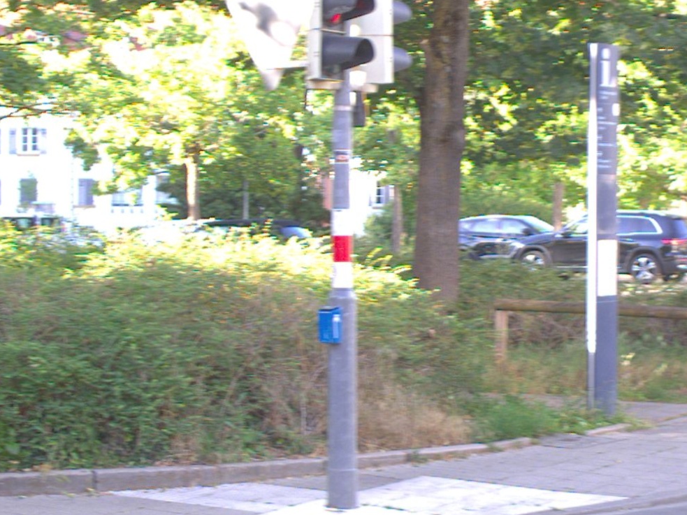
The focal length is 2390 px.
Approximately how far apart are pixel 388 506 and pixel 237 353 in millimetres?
1555

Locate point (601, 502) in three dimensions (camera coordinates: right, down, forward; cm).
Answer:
(149, 141, 1385)

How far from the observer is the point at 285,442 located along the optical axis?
14.8 m

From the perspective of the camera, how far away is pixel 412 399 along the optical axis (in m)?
15.8

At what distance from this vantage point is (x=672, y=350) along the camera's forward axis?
2115cm

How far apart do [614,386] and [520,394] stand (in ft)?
2.43

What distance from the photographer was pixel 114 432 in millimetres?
13928

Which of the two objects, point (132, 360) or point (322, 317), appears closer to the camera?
point (132, 360)

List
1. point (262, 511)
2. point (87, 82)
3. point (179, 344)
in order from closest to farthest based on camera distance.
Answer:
point (262, 511) < point (179, 344) < point (87, 82)

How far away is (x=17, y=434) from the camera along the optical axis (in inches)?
540

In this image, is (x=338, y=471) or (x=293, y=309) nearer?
(x=338, y=471)

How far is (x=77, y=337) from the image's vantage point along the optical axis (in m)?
14.1

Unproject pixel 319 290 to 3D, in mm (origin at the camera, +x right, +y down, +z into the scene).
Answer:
(-155, 212, 15537)

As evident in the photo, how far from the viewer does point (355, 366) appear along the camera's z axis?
43.5 feet

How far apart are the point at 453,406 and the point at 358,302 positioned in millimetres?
950

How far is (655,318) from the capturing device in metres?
20.2

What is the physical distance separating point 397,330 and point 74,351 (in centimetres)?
299

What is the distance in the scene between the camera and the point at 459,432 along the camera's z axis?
624 inches

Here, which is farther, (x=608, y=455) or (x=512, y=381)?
(x=512, y=381)

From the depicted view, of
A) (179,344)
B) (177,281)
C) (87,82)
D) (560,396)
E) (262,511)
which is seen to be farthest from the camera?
(87,82)

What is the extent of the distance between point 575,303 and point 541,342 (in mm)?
1460

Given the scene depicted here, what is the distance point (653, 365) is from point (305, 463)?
6.90 metres

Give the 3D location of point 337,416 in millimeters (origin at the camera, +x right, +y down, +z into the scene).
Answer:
(-38, 1004, 15166)
